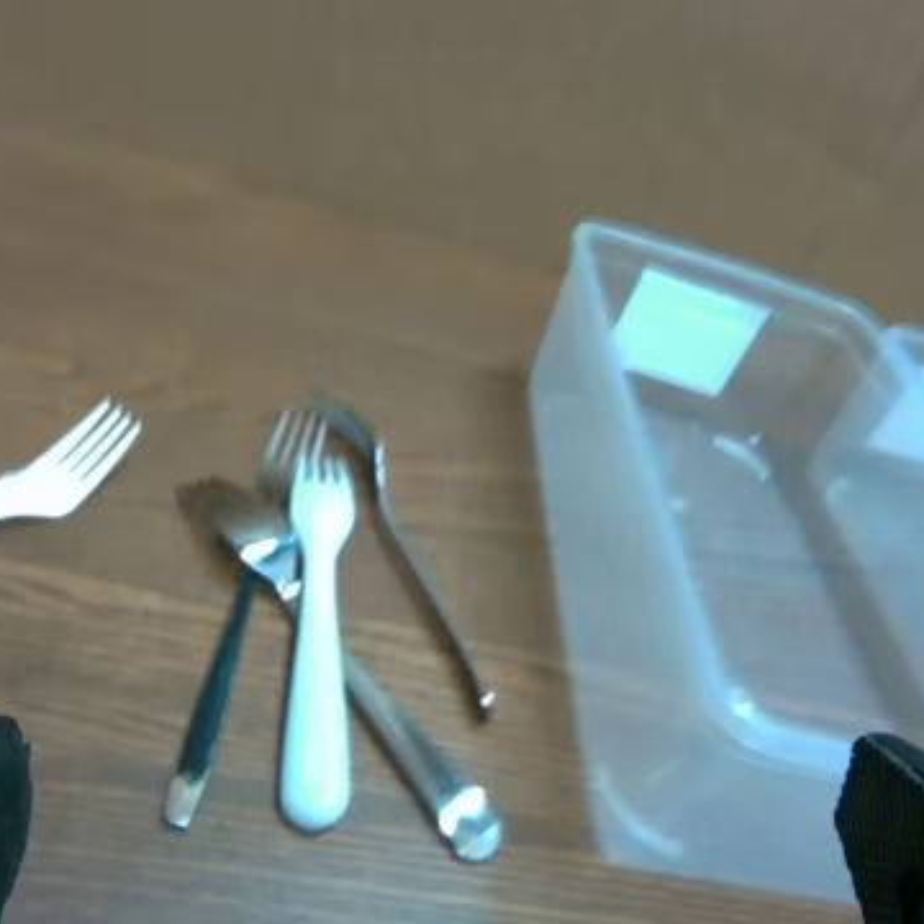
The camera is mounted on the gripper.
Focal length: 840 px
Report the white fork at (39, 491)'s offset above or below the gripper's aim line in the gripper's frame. Move the gripper 7.8 cm down.
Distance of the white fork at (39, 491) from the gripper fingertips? About 27.3 cm straight-line.
